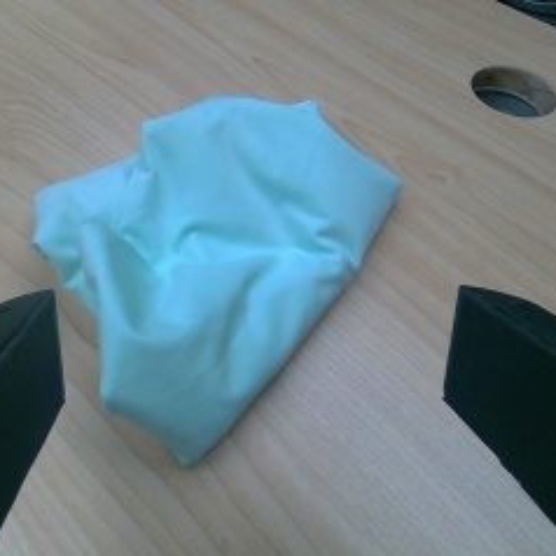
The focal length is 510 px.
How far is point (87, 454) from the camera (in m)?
0.182
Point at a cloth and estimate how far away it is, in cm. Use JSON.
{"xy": [216, 267], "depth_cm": 19.7}
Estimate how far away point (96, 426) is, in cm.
18.7
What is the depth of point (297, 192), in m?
0.217
